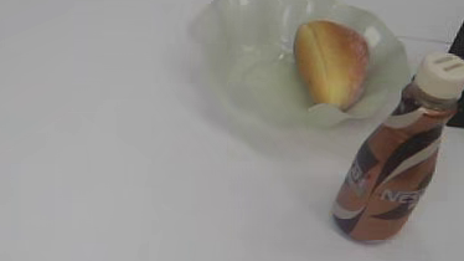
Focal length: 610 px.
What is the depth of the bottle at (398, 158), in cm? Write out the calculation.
Real size ≈ 16.6 cm
Edges: (350, 239), (460, 57)
Size in the image = sqrt((460 - 350)^2 + (239 - 57)^2) = 213 px
Distance from the camera = focal length * real size / size in the image = 610 * 16.6 / 213 = 47.5 cm
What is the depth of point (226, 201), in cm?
52.8
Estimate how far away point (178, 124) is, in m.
0.59
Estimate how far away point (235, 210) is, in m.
0.52
